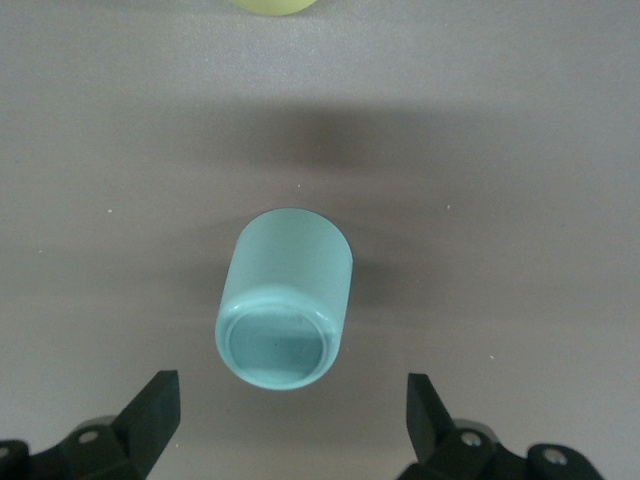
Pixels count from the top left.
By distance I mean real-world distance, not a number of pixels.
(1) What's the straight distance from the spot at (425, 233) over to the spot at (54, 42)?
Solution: The distance is about 22.9 cm.
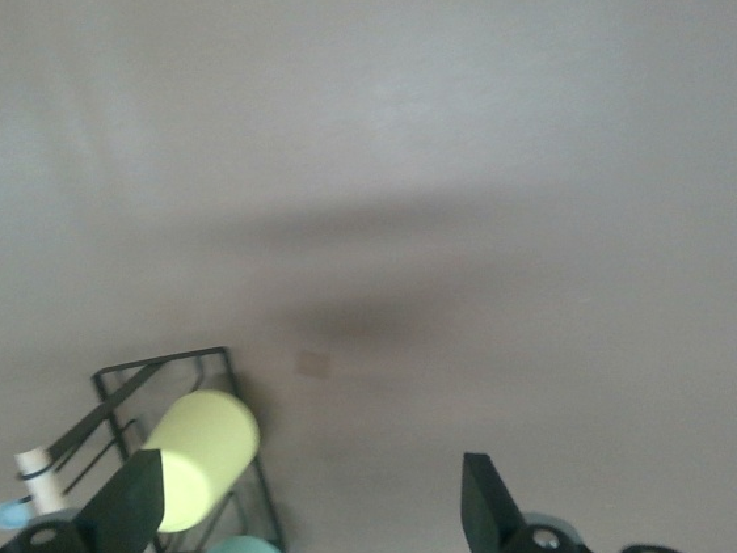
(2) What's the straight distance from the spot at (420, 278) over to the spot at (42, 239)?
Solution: The distance is about 33.5 cm.
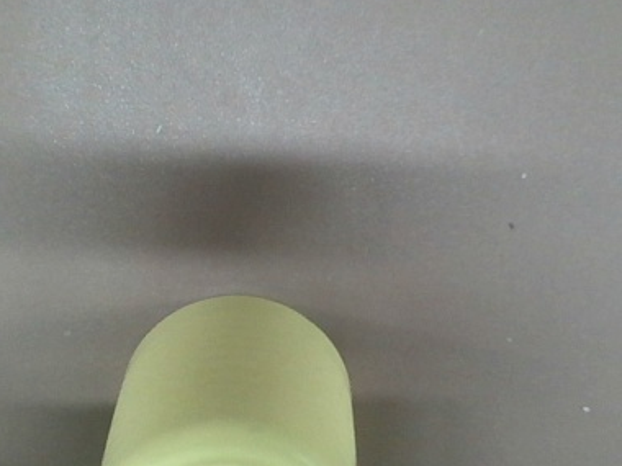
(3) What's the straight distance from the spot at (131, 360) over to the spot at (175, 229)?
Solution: The distance is about 4.3 cm.
